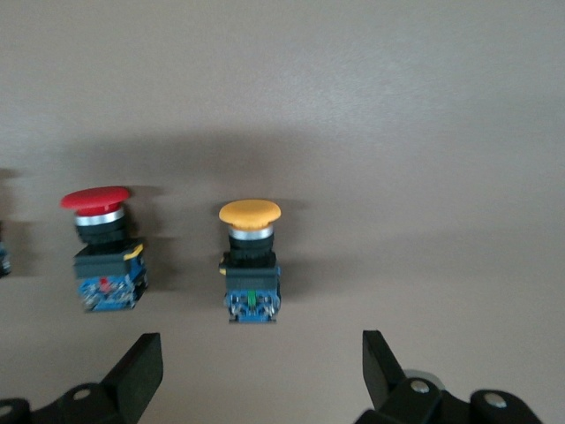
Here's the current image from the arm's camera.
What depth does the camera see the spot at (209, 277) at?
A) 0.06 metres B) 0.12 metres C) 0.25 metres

C

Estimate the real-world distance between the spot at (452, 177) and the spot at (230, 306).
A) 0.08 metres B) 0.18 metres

B

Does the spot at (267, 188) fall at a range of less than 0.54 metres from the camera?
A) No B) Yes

B

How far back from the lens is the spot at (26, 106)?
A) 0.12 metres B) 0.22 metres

B

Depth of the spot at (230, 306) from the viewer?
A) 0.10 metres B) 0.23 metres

B

